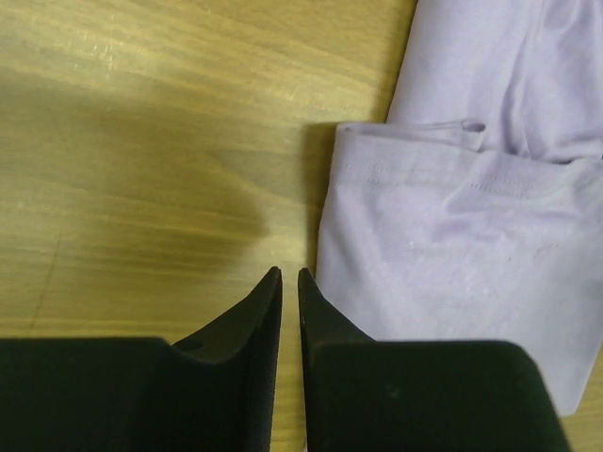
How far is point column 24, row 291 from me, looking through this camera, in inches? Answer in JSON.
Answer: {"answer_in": 5.7}
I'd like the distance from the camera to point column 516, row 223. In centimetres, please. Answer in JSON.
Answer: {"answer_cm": 21.8}
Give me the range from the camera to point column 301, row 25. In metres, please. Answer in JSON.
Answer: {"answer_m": 0.151}
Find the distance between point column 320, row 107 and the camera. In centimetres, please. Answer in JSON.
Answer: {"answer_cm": 16.4}
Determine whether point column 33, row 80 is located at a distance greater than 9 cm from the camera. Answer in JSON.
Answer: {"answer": true}
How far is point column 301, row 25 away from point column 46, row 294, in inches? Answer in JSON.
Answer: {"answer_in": 5.9}
